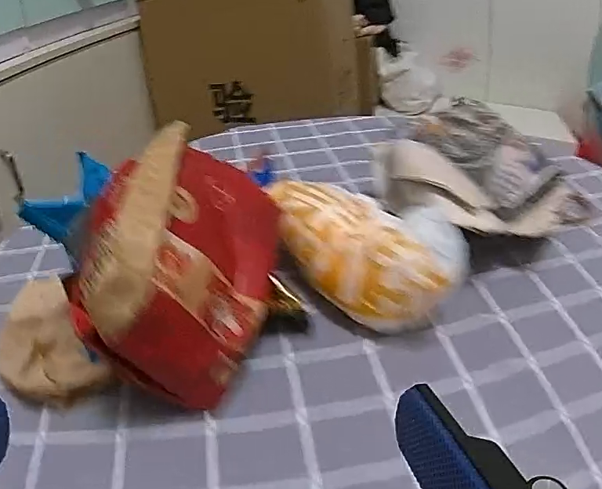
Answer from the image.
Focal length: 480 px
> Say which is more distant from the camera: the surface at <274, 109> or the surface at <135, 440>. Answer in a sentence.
The surface at <274, 109> sits farther back.
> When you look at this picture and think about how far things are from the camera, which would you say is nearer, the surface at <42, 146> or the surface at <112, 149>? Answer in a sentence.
That's the surface at <42, 146>.
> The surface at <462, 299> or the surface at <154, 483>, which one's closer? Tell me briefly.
The surface at <154, 483>, I think.
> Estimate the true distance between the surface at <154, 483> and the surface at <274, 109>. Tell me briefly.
Best guess: 97.6 cm.
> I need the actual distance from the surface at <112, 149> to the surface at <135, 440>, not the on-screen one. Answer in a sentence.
I'd say 97.9 cm.
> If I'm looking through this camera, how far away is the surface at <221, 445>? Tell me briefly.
18.3 cm from the camera.
